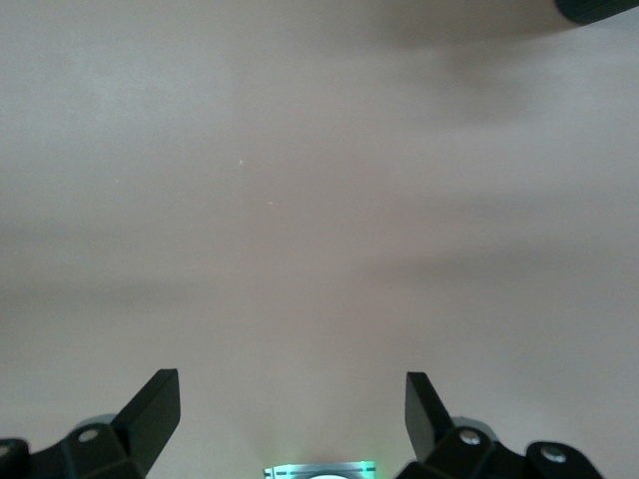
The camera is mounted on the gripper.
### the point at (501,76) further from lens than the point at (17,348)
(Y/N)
N.

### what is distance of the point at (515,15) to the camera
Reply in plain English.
The distance from the camera to the point at (515,15) comes out to 47.8 centimeters.

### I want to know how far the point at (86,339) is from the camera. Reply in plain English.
The estimated depth of the point at (86,339) from the camera is 60.0 centimeters.

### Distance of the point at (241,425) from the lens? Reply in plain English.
In camera coordinates, the point at (241,425) has a depth of 65.2 centimeters.

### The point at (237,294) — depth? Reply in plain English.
Relative to the camera, the point at (237,294) sits at a depth of 58.2 centimeters.

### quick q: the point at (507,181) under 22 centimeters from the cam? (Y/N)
N.

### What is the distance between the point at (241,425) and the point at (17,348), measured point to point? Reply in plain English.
The Euclidean distance from the point at (241,425) to the point at (17,348) measures 37.5 centimeters.

